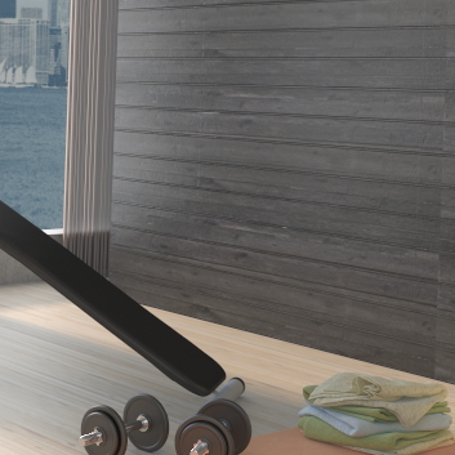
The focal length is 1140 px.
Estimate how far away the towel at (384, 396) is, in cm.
369.7
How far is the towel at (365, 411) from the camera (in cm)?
372.4
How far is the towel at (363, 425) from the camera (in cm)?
370.2
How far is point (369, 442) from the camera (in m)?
3.637
